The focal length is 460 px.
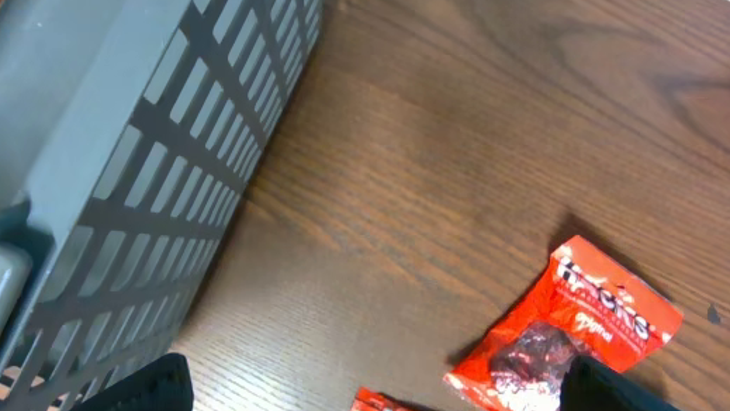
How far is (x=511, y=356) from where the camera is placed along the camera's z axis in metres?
0.346

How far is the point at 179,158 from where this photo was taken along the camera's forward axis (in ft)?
0.644

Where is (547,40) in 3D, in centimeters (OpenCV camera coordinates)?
(16.3, -14.7, 40.7)

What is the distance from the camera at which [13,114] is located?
379 millimetres

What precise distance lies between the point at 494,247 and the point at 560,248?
52mm

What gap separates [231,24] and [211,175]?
0.087m

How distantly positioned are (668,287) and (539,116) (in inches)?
7.15

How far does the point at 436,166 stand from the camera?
390mm

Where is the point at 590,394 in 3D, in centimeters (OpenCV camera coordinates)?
(4.2, 3.5, 8.3)

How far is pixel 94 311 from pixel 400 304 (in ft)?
0.788

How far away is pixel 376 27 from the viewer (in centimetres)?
40.7

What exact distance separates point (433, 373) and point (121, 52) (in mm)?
324

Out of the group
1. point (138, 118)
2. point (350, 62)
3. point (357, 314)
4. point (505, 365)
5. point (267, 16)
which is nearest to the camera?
point (138, 118)

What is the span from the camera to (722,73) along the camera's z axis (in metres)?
0.403

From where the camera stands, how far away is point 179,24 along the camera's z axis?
12.4 centimetres

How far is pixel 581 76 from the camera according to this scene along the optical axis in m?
0.402

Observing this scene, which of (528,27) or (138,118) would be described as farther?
(528,27)

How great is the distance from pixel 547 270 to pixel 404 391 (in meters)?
0.152

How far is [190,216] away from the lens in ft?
0.798

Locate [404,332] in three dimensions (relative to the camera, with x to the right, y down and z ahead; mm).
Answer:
(32, 104, 370)

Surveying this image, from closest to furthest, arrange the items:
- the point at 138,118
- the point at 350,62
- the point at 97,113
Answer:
1. the point at 97,113
2. the point at 138,118
3. the point at 350,62
